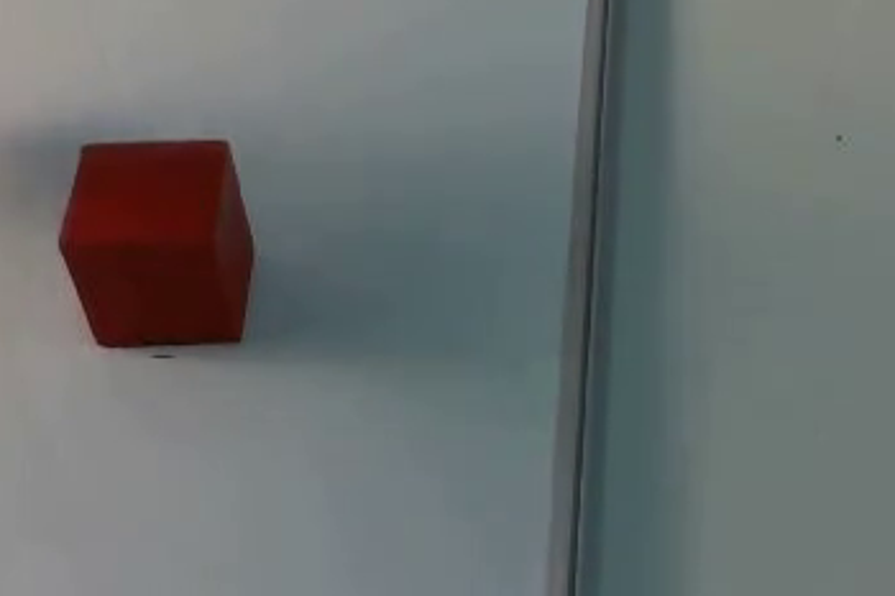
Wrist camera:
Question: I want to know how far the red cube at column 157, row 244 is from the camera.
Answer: Its depth is about 50.3 cm.

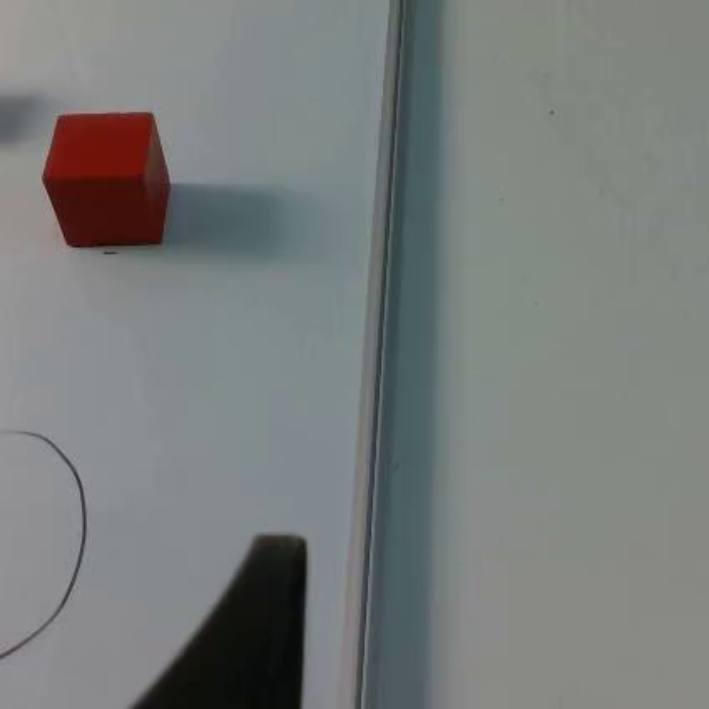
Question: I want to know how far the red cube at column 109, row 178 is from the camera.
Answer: Its depth is about 50.4 cm.

